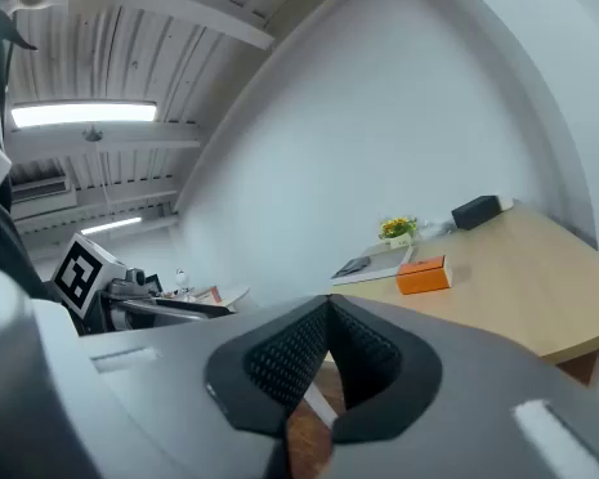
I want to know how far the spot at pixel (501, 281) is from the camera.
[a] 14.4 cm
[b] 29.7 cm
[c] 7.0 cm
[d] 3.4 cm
b
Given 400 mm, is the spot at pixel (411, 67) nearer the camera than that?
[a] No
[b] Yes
a
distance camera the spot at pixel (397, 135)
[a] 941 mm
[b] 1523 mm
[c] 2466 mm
a
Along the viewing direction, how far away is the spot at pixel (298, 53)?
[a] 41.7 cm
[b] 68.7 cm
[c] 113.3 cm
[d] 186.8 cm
c
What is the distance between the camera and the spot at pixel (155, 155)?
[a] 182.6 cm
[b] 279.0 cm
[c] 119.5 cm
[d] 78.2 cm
b
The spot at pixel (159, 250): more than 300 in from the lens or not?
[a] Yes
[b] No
b
